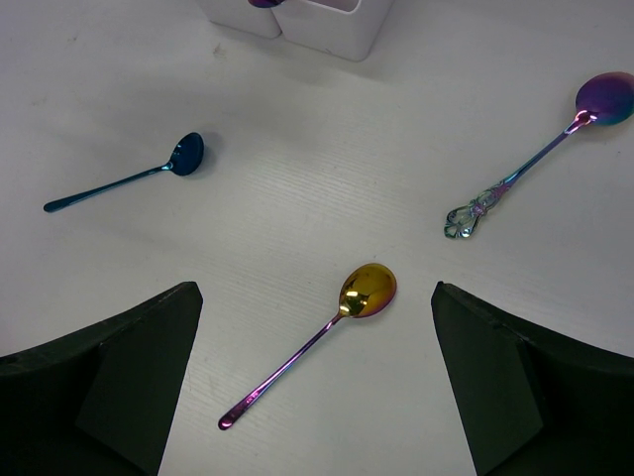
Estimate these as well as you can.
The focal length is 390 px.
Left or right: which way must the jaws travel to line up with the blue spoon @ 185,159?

Left

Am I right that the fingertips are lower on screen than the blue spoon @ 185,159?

Yes

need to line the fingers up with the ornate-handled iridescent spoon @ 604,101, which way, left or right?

Right

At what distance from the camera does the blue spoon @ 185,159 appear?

380 millimetres

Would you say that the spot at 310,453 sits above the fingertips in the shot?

No

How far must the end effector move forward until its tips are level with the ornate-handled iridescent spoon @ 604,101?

200 millimetres

